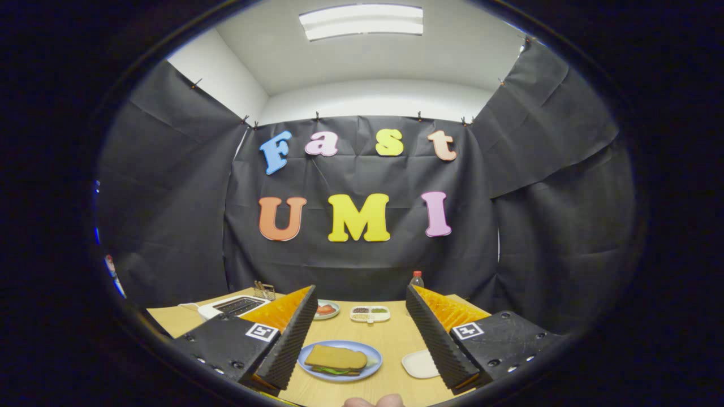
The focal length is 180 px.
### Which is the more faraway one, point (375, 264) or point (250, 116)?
point (250, 116)

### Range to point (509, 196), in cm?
84.3 cm

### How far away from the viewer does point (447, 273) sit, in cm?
95.6 cm

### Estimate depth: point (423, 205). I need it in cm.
106.1 cm

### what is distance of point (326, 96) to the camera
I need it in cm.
142.9 cm

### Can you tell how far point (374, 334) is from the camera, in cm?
45.7 cm

